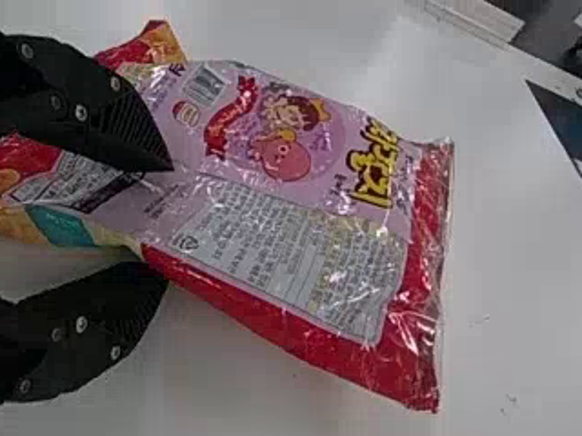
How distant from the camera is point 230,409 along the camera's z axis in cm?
17.9

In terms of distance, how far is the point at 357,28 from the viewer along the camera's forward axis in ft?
1.534

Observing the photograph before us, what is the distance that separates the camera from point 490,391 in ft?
0.779

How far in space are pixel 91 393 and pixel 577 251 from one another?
40.5cm

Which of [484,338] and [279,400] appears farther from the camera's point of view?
[484,338]

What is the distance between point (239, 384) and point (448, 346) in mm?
136

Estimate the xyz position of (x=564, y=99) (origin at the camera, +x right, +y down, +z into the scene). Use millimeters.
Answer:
(2104, -918, 2995)

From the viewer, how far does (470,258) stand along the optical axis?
301 millimetres

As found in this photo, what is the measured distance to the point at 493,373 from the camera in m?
0.247

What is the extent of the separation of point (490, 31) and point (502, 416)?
606 millimetres

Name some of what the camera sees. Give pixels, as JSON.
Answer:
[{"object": "barcode", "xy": [208, 84]}]

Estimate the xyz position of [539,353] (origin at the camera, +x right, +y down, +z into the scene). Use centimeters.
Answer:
(17.2, 9.4, 27.1)

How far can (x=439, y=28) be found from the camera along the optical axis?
0.580m

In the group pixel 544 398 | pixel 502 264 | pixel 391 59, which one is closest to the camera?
pixel 544 398

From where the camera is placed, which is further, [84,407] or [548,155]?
[548,155]

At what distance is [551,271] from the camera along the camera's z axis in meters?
0.332

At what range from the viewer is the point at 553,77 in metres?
3.207

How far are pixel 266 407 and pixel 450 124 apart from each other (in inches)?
13.65
